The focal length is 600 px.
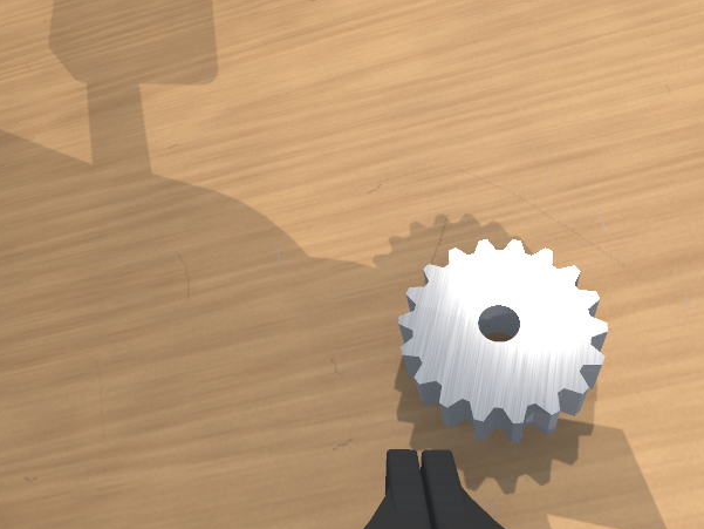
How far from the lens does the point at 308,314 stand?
0.461ft

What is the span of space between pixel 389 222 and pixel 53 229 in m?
0.098

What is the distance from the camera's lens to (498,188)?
0.149 meters

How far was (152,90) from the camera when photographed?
19.7cm

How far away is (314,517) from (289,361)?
3.4 cm

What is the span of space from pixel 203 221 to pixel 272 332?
4.2cm

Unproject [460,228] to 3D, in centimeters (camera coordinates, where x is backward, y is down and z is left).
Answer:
(-14.5, -0.9, -2.6)

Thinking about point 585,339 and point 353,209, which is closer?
point 585,339

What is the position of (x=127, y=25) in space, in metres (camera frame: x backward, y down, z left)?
(-0.221, -0.089, 0.084)

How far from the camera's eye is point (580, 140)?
5.97 inches

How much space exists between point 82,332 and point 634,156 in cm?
14.4

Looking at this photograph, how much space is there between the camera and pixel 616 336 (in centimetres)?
12.3

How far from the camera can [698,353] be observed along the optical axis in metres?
0.118

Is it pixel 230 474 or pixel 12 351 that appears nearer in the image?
pixel 230 474

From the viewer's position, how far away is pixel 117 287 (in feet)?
0.512

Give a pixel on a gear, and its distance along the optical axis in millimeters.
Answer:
[510, 366], 111 millimeters

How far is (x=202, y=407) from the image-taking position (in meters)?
0.133
